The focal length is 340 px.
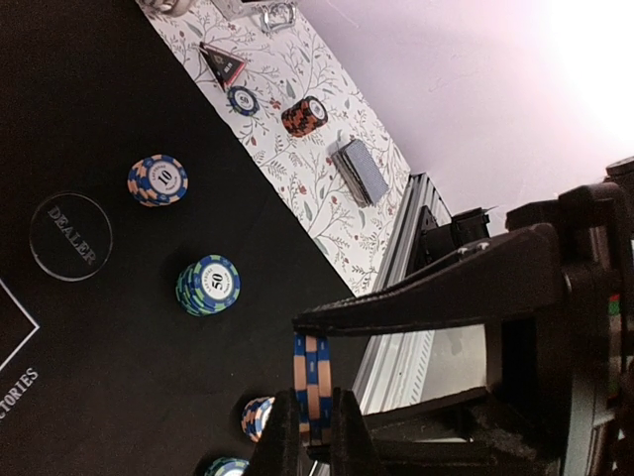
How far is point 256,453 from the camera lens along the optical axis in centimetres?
6.1

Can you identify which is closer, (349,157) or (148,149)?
(148,149)

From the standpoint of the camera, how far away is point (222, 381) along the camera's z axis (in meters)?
0.240

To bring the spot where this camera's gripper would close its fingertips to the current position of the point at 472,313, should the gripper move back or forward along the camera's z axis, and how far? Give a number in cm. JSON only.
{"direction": "back", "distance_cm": 1.7}

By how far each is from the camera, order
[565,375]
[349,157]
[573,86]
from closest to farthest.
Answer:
[565,375] → [349,157] → [573,86]

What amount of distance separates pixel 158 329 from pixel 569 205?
0.795 ft

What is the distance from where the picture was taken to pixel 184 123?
28.4 centimetres

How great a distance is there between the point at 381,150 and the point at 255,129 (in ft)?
0.967

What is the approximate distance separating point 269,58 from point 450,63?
1.186 feet

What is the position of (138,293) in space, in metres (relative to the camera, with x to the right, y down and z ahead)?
(-0.123, 0.042, 0.213)

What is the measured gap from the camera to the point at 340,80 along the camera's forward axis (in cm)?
55.2

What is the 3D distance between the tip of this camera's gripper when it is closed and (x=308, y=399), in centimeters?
1.1

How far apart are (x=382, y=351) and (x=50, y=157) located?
0.405 meters

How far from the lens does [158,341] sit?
21.2cm

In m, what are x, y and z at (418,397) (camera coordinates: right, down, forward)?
(0.152, 0.238, 0.436)

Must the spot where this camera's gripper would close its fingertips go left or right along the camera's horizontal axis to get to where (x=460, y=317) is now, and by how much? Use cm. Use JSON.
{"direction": "right", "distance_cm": 3.6}

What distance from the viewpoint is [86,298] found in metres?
0.184

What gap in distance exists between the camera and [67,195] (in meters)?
0.189

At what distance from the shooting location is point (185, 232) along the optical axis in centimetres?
25.7

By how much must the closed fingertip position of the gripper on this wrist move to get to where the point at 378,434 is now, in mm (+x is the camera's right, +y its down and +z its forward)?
(23, 20, 11)

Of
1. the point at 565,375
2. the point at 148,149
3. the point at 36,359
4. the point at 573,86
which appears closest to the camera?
the point at 565,375

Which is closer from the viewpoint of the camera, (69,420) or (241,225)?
(69,420)

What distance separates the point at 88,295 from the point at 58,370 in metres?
0.054

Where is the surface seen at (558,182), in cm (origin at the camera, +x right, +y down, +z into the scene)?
(54.0, -11.2, 60.8)

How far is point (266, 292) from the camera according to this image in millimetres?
300

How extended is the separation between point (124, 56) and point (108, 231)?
0.170m

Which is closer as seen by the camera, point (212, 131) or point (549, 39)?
point (212, 131)
